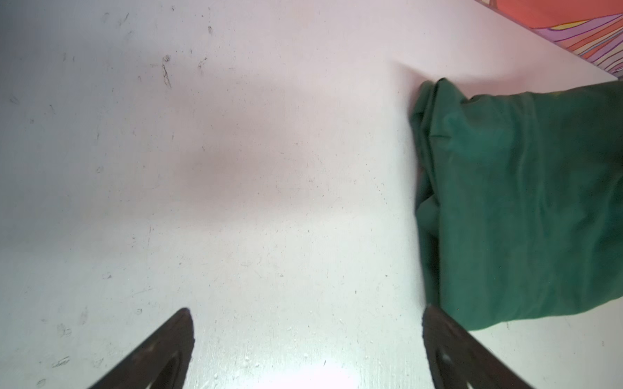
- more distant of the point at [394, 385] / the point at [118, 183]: The point at [394, 385]
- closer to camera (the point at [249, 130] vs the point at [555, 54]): The point at [249, 130]
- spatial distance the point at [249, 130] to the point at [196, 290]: 12.0 centimetres
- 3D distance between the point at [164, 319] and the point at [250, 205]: 9.2 centimetres
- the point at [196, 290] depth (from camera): 16.6 centimetres
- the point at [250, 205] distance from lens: 18.6 centimetres
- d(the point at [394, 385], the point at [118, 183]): 27.4 centimetres
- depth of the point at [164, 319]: 15.7 centimetres
